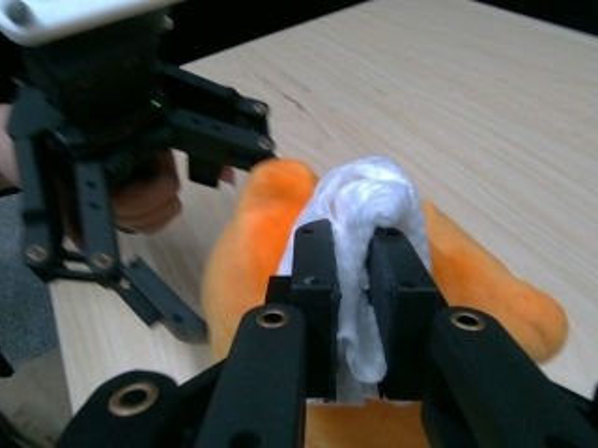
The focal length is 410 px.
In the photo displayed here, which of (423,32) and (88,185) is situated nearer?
(88,185)

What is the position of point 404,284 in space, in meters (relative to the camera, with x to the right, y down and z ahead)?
(0.019, 0.011, 0.074)

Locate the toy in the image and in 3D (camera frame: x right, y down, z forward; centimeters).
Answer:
[471, 280], at (4.9, 1.6, 11.4)

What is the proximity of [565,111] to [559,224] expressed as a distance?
0.151 m

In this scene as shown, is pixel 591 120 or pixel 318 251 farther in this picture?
pixel 591 120

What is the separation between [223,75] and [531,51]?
35.5 centimetres

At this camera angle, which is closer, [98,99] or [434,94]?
[98,99]

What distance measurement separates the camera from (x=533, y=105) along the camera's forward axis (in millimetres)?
374

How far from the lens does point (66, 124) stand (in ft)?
0.544

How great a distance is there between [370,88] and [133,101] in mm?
306

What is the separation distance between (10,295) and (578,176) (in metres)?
1.400

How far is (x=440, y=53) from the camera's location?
468mm

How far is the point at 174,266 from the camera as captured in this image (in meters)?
0.292

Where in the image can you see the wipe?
(363,243)

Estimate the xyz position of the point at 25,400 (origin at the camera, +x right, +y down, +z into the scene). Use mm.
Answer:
(-209, 135, 312)

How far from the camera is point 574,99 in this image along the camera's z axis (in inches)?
14.72

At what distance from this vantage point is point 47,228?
15.1 cm

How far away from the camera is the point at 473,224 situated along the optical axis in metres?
0.284

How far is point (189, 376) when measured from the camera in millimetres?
231
